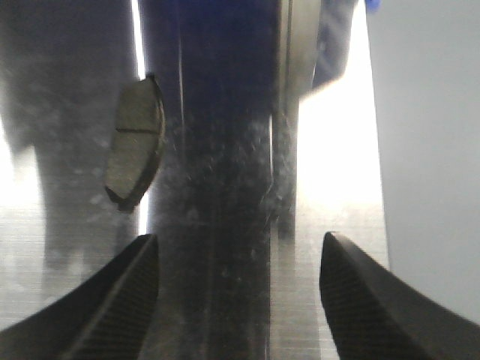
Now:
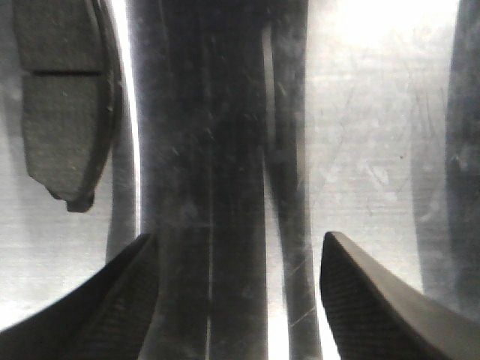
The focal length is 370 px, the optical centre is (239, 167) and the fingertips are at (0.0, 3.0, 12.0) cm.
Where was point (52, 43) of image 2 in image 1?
[134, 116]
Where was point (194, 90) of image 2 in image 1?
[205, 146]
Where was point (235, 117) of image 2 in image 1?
[226, 160]
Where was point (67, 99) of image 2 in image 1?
[136, 143]
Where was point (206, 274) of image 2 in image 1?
[200, 258]
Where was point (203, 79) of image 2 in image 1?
[210, 140]
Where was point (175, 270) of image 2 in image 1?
[178, 254]
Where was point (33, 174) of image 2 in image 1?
[105, 183]
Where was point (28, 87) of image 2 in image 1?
[116, 137]
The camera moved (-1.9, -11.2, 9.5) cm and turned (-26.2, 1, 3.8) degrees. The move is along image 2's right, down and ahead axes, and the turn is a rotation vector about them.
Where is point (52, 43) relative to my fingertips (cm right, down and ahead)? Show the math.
Same point in image 1: (134, 116)
Lens distortion: small
Corrected for the turn = (134, 116) rotated by (26.2, -1, -3.8) degrees = (96, -74)
Shift in y = -74 - 43 = -117 px
Pixels from centre = -74 - 167 = -241 px
Depth = (focal length * move down - pixels from centre * move ahead) / shift = (370 * (-11.2) - (-241) * 9.5) / (-117) = (-4144 - (-2289.5)) / (-117) = -1854.5 / (-117) = 15.9 cm
Right of the camera = (x - centre x) * depth / focal length = (52 - 239) * 15.9 / 370 = -8.0 cm
Down from the camera = (y - centre y) * depth / focal length = (43 - 167) * 15.9 / 370 = -5.3 cm
From the fingertips = (right, down, depth) - fingertips = (-8.0, -5.3, 15.9) - (0.0, 3.0, 12.0) = (-8.0, -8.3, 3.9) cm
Between the fingers? no
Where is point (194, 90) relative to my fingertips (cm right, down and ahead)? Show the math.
Same point in image 1: (205, 146)
Lens distortion: small
Corrected for the turn = (205, 146) rotated by (26.2, -1, -3.8) degrees = (185, -39)
Shift in y = -39 - 90 = -129 px
Pixels from centre = -39 - 167 = -206 px
Depth = (focal length * move down - pixels from centre * move ahead) / shift = (370 * (-11.2) - (-206) * 9.5) / (-129) = (-4144 - (-1957)) / (-129) = -2187 / (-129) = 17.0 cm
Right of the camera = (x - centre x) * depth / focal length = (194 - 239) * 17.0 / 370 = -2.1 cm
Down from the camera = (y - centre y) * depth / focal length = (90 - 167) * 17.0 / 370 = -3.5 cm
From the fingertips = (right, down, depth) - fingertips = (-2.1, -3.5, 17.0) - (0.0, 3.0, 12.0) = (-2.1, -6.5, 5.0) cm
Between the fingers? no
